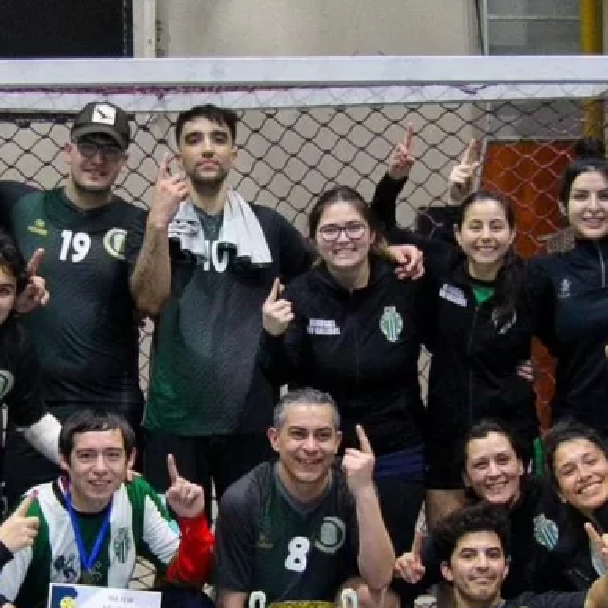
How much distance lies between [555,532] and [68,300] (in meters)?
1.49

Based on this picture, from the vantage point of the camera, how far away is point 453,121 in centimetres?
733

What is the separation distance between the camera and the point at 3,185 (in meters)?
4.64

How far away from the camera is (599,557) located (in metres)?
3.86

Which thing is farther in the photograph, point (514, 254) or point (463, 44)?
point (463, 44)

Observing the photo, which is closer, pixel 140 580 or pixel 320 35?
pixel 140 580

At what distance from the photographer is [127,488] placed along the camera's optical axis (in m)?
4.15

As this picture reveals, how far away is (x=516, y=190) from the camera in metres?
7.23

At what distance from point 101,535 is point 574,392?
55.1 inches

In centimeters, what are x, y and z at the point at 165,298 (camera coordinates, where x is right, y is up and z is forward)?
(-39, 2, 439)

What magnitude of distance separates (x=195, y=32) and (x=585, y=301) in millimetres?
3844

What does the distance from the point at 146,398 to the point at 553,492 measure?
4.31ft

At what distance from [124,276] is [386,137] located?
121 inches

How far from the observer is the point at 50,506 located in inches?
160

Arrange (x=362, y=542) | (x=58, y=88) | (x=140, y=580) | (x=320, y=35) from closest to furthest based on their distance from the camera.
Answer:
(x=362, y=542) → (x=58, y=88) → (x=140, y=580) → (x=320, y=35)

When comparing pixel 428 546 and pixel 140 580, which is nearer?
pixel 428 546

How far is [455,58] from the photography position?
4.94 metres

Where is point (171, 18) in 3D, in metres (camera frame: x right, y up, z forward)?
(-0.66, 1.42, 7.82)

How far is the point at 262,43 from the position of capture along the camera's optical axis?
7827 mm

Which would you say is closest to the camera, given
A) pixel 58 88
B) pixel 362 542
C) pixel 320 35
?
pixel 362 542

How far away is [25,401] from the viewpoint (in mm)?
4179

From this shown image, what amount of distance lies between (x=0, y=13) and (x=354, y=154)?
2041 mm

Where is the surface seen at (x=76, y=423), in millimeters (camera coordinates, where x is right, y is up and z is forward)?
(-588, -309, 4013)
